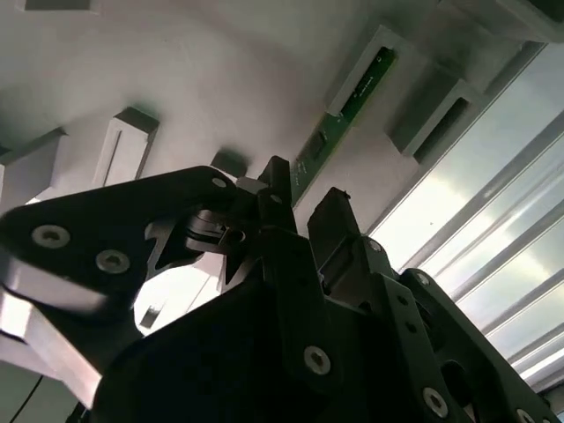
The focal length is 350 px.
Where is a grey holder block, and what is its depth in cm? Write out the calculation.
Location: (132, 129)
Edges: (103, 144), (146, 158)
Span in pixels = sqrt((146 - 103)^2 + (158 - 144)^2) = 45 px
Actual span: about 2.0 cm
Distance = focal length * actual span / span in pixels = 350 * 2.0 / 45 = 15.6 cm
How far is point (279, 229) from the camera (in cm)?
9.9
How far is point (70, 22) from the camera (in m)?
0.142
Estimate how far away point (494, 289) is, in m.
0.217
